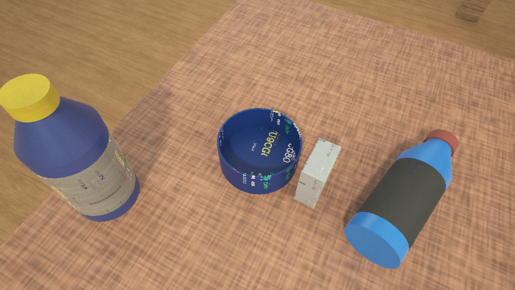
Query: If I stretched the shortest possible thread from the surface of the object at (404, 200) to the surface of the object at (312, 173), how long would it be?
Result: 33 mm
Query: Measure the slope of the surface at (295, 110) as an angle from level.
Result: 0 degrees
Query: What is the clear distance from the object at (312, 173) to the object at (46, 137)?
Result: 155 mm
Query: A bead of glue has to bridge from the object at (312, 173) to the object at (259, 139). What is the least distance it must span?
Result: 11 mm
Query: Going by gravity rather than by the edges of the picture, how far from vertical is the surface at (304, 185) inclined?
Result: 0 degrees
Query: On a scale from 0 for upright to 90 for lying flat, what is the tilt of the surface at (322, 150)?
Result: 90 degrees
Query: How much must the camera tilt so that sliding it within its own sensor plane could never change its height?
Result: 35 degrees
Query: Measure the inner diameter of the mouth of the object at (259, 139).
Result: 80 mm
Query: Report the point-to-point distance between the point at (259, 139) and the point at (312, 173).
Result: 99 mm
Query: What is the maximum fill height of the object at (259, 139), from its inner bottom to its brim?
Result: 31 mm
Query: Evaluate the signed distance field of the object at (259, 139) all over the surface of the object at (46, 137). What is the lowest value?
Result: 83 mm
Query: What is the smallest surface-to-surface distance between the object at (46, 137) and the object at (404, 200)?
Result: 198 mm
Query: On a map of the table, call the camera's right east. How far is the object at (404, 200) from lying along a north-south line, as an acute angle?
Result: 40 degrees
